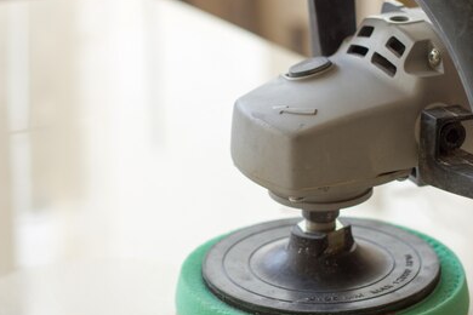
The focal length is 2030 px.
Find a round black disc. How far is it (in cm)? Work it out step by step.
Pixel: (322, 275)
Edge pixels: (203, 273), (438, 273)
Apparent span = 438 − 203 = 235 px
Actual span ≈ 12.6 cm
Depth = focal length × actual span ÷ apparent span = 2030 × 12.6 ÷ 235 = 108.8 cm
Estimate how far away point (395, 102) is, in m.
1.019
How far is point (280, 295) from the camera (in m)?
1.070
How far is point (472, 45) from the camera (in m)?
0.964
